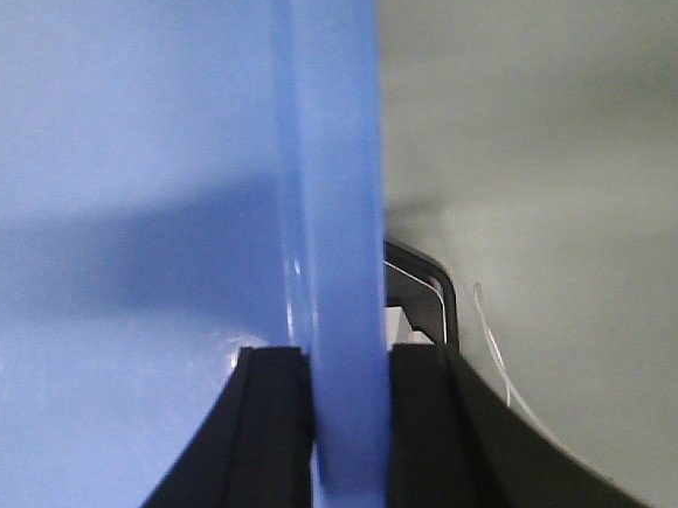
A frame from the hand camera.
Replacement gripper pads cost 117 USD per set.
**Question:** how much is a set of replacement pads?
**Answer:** 117 USD

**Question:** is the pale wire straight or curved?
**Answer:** curved

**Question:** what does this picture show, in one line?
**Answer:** A close-up wrist view of dark gripper fingers at the edge of a big blue object, over a grey surface.

**Question:** Depth to point (597, 341), please.
**Answer:** Roughly 1022 mm.

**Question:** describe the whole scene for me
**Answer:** A large, smooth blue object with a raised edge fills the left side and runs down the middle of the view, with dark gripper fingers on either side of that edge at the bottom. Behind it is a blurry grey surface. A rounded black object and a thin pale wire are partly visible there.

**Question:** point (87, 220) further than 240 mm from cam
(yes/no)
**Answer:** no

**Question:** The blue tray at (119, 143) — depth?
**Answer:** It's 158 mm away.

